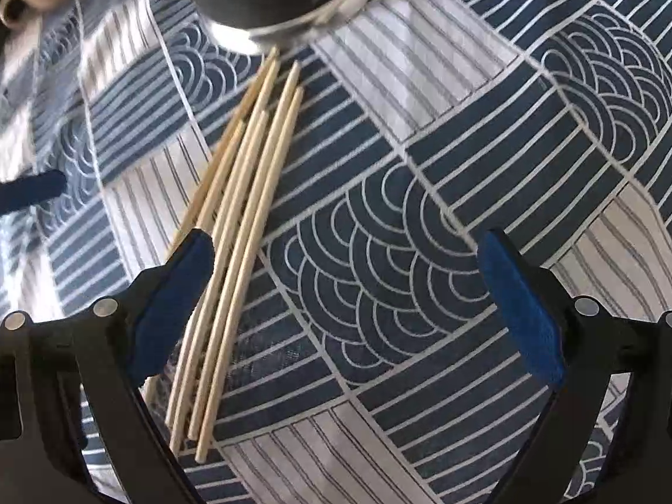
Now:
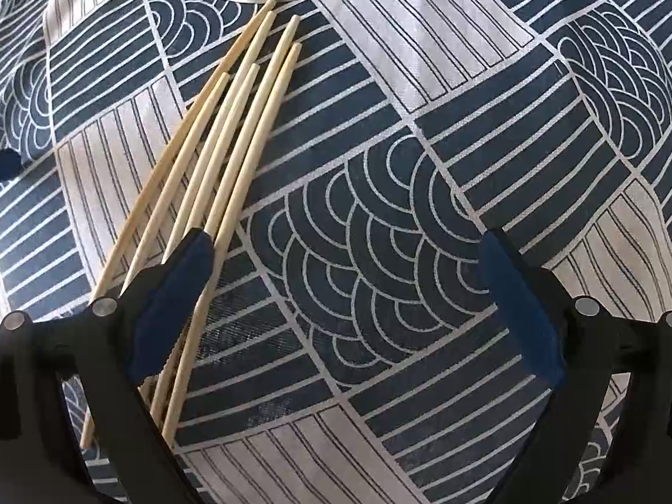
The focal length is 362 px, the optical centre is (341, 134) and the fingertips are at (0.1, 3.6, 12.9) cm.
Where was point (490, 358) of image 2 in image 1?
[486, 358]
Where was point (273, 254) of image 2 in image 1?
[289, 273]
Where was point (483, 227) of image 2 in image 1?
[472, 241]
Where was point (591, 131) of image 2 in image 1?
[580, 139]
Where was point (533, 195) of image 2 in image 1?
[520, 207]
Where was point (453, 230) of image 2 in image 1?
[444, 246]
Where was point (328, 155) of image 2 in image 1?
[331, 186]
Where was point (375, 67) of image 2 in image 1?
[368, 103]
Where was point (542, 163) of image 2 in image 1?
[529, 176]
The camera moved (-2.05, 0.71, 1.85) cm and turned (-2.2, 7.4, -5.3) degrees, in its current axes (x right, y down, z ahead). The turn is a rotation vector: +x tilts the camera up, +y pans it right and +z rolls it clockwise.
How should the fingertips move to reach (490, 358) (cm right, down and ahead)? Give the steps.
Match in image 1: (486, 358)
Lens distortion: too large to triangulate
Depth ≈ 10.2 cm
Right of the camera ≈ 5.3 cm
Down from the camera ≈ 7.9 cm
Offset = (right, down, depth) − fingertips = (5.3, 7.9, 10.2) − (0.1, 3.6, 12.9) = (5.2, 4.3, -2.7) cm
Would closing now pinch that exact spot? no
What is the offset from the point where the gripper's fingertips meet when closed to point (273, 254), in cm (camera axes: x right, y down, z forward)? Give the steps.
Match in image 1: (289, 273)
Lens distortion: small
With the camera's turn undone = (289, 273) rotated by (2.2, -7.4, 5.3) degrees = (229, 253)
Shift in x = 229 − 273 = -44 px
Pixels from centre = 229 − 341 = -112 px
Depth = (focal length × move right − pixels from centre × move ahead) ÷ shift = (362 × (-2.05) − (-112) × 1.85) ÷ (-44) = (-742.1 − (-207.2)) ÷ (-44) = -534.9 ÷ (-44) = 12.2 cm
Right of the camera ≈ -2.4 cm
Down from the camera ≈ 4.2 cm
Offset = (right, down, depth) − fingertips = (-2.4, 4.2, 12.2) − (0.1, 3.6, 12.9) = (-2.5, 0.6, -0.7) cm
Would closing now pinch that exact spot? maybe
